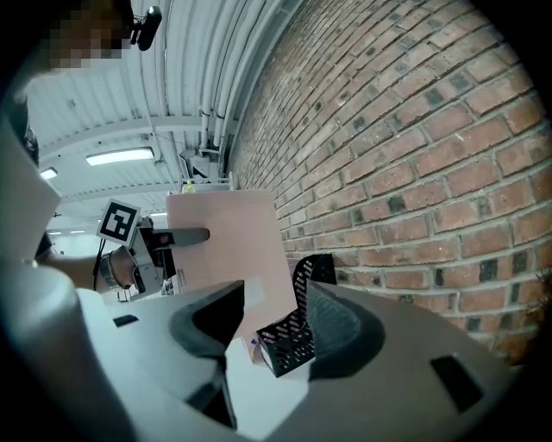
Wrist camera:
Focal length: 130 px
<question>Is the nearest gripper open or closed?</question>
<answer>The nearest gripper is open, with a gap between its fingers.</answer>
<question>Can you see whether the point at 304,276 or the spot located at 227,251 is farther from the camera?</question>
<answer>Looks like the point at 304,276.</answer>
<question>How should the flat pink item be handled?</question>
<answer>Grip it firmly by an edge without bending it.</answer>
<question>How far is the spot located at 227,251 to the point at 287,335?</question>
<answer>About 34.4 cm.</answer>
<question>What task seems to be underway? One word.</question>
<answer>Filing</answer>
